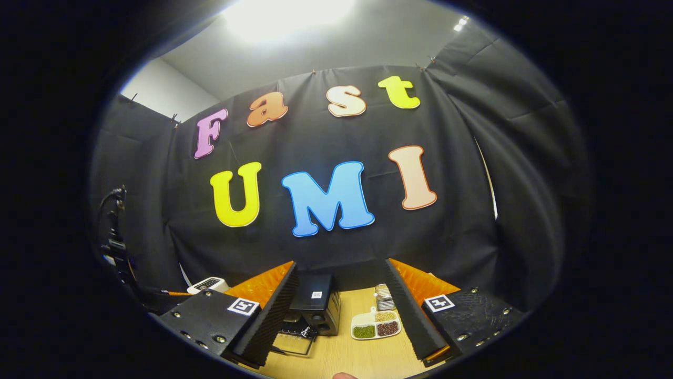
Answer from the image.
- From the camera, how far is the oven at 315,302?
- 14.7 inches
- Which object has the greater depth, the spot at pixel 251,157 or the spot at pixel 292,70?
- the spot at pixel 292,70
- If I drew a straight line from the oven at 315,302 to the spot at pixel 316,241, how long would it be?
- 12.3 inches
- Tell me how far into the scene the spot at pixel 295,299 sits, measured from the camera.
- 15.5 inches
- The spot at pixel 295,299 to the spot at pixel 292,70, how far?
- 55.1 inches
